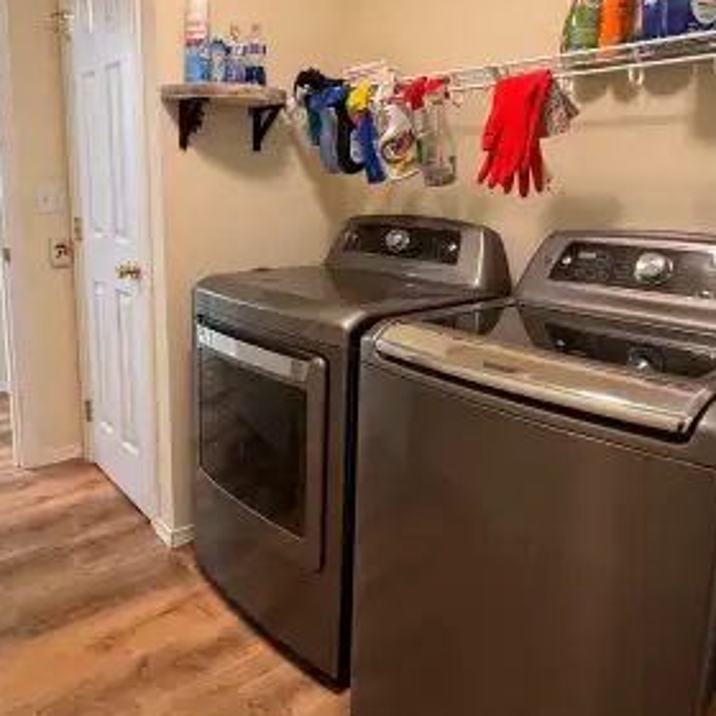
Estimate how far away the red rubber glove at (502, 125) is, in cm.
153.7
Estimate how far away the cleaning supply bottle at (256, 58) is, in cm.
206.8
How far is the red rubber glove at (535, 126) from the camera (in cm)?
150.3
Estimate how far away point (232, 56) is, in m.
2.041
